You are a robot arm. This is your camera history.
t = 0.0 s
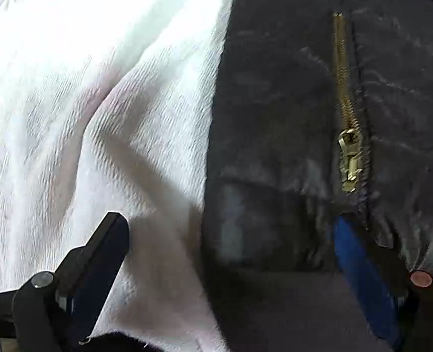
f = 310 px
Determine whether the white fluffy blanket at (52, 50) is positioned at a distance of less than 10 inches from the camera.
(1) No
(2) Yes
2
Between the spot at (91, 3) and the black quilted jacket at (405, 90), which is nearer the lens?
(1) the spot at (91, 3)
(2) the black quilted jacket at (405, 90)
2
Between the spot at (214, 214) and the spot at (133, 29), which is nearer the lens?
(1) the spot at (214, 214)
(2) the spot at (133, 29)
1
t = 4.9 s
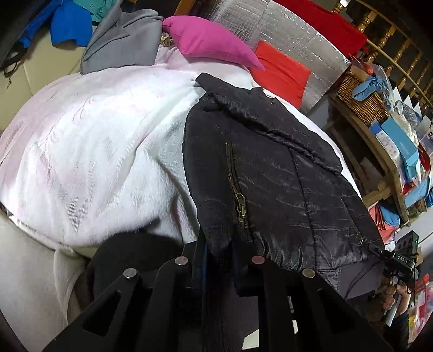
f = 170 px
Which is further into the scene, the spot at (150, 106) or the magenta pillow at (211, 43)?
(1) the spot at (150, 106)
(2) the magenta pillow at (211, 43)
2
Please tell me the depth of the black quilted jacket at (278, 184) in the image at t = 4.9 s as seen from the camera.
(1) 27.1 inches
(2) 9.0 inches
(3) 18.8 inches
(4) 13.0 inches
2
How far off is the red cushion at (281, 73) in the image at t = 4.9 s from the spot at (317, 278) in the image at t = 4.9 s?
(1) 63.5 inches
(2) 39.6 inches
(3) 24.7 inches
2
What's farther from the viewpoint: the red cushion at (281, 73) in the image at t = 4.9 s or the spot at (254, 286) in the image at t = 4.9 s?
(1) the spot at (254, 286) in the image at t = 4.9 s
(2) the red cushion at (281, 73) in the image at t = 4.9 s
2
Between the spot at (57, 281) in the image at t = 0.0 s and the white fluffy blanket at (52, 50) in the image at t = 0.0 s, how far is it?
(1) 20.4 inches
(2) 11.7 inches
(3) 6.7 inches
3
